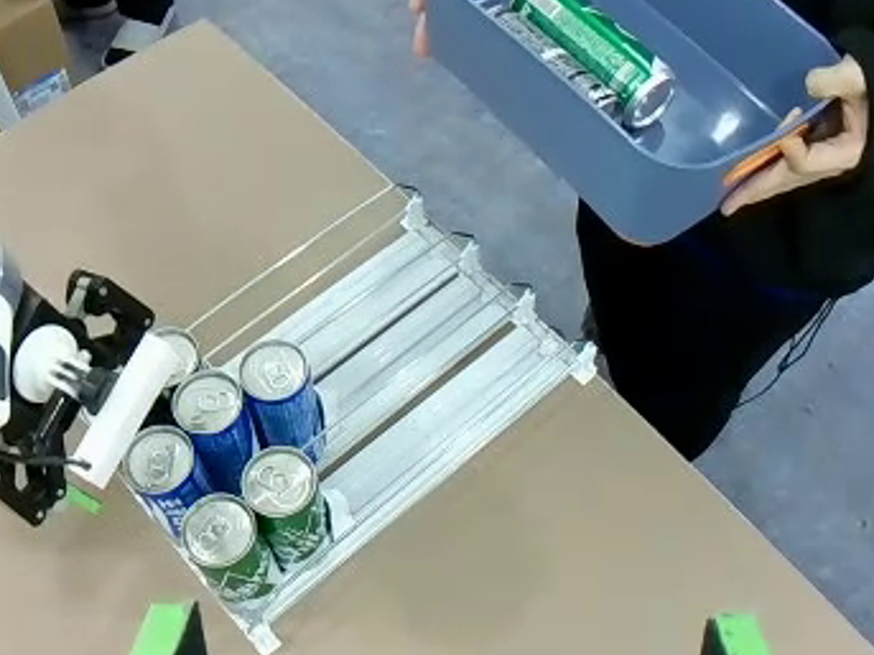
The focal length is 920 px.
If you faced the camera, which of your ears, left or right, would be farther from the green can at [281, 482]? left
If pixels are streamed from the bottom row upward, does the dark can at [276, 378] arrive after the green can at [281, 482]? yes
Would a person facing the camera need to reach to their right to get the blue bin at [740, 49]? no
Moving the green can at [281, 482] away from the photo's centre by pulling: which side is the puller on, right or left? left
